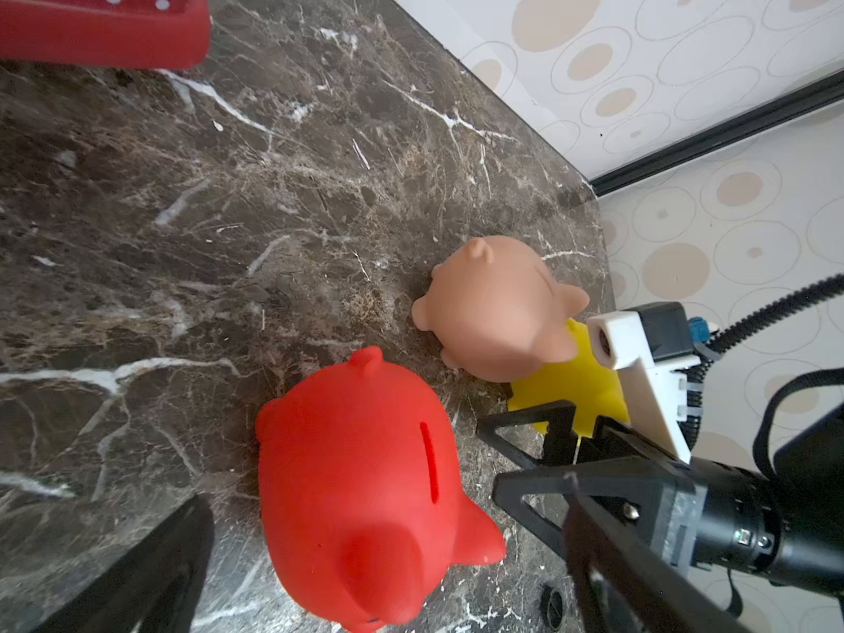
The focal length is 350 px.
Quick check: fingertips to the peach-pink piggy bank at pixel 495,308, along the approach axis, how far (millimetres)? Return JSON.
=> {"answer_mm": 179}
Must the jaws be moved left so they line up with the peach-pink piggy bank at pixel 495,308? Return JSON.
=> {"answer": false}
